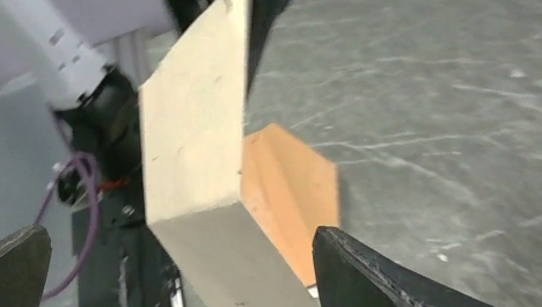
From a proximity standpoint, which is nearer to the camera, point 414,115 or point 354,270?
point 354,270

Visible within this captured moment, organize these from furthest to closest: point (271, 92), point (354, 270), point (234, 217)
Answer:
point (271, 92) → point (234, 217) → point (354, 270)

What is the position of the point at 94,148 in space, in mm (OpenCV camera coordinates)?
(-199, -5, 544)

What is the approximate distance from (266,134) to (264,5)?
18.02 inches

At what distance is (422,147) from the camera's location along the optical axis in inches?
23.08

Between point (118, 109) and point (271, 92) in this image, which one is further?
point (271, 92)

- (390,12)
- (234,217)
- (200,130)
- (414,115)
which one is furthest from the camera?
(390,12)

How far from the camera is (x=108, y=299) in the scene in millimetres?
524

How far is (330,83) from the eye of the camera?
676 millimetres

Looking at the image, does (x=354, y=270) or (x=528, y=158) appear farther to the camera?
(x=528, y=158)

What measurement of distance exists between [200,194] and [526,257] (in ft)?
1.340

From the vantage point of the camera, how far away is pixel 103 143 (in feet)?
1.785

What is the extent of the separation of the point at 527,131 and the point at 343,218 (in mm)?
217

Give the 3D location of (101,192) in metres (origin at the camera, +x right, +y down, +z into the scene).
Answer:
(-0.216, 0.050, 0.615)

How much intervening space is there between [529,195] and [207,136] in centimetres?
44.5

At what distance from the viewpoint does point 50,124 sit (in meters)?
0.730

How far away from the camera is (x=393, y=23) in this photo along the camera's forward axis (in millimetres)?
728

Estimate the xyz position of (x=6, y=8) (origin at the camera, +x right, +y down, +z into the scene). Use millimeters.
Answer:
(-246, -135, 442)

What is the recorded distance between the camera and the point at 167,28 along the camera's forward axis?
2.787 feet

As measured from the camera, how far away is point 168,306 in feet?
1.680

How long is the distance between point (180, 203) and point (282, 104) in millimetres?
484

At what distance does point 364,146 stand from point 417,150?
5.7 centimetres

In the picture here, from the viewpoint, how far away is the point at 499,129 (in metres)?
0.583
